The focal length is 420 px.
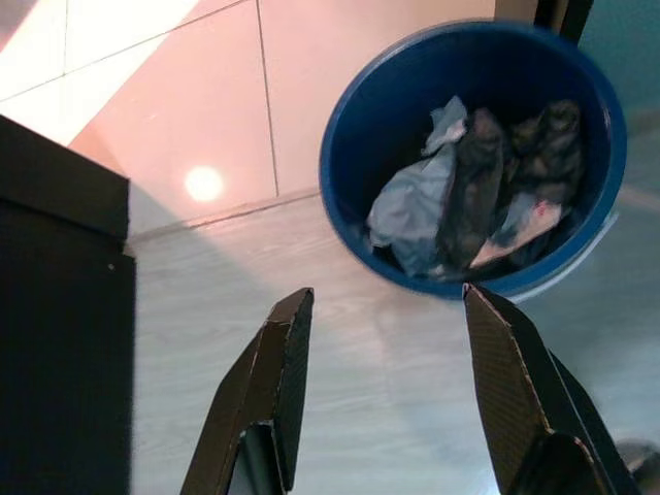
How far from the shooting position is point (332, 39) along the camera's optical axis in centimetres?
82.8

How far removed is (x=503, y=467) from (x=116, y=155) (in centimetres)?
100.3

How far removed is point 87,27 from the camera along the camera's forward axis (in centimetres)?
101.3

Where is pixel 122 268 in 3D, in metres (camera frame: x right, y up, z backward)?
(-0.418, -0.040, -0.822)

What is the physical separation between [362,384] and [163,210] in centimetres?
52.6

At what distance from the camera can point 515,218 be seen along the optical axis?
18.50 inches

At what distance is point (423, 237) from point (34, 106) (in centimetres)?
102.6

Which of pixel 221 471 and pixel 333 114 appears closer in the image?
pixel 221 471

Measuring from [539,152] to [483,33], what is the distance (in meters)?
0.137

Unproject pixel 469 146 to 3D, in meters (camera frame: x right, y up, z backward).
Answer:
(0.157, 0.117, -0.482)

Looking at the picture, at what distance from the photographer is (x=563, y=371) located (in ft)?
0.239

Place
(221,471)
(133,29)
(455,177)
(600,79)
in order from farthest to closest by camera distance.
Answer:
(133,29) > (455,177) > (600,79) > (221,471)

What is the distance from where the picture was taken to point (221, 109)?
0.860 m

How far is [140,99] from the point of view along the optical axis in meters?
0.921

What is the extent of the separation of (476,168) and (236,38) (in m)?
0.660

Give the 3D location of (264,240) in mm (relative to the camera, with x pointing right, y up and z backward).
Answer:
(-128, 14, -770)

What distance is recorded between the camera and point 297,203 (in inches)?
30.19

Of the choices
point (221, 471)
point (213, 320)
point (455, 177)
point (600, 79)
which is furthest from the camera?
point (213, 320)

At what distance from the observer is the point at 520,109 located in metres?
0.485

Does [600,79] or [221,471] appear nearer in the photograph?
[221,471]

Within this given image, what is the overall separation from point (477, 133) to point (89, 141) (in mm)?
860

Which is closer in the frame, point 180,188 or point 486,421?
point 486,421

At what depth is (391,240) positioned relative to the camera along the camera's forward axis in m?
0.518
